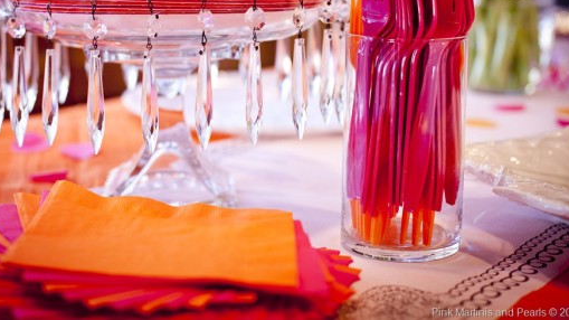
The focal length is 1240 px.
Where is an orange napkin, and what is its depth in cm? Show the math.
Pixel: (157, 240)
Edges: (25, 231), (295, 251)
Size in the image = sqrt((295 - 25)^2 + (251 - 231)^2) = 271 px
Physical size: about 16.2 cm
Depth = focal length * physical size / size in the image = 1240 * 16.2 / 271 = 74.1 cm
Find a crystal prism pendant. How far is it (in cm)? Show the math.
Pixel: (95, 101)
Edges: (94, 49), (96, 153)
Size in the image = sqrt((96 - 94)^2 + (153 - 49)^2) = 104 px
Physical size: about 7.0 cm
Depth = focal length * physical size / size in the image = 1240 * 7.0 / 104 = 83.5 cm
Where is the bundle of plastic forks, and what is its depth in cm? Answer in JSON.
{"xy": [406, 91], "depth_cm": 78.7}
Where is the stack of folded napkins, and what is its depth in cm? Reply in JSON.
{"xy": [138, 262], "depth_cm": 71.4}
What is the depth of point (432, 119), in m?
0.786
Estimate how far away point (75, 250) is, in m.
0.724
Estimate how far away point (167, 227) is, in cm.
76.9
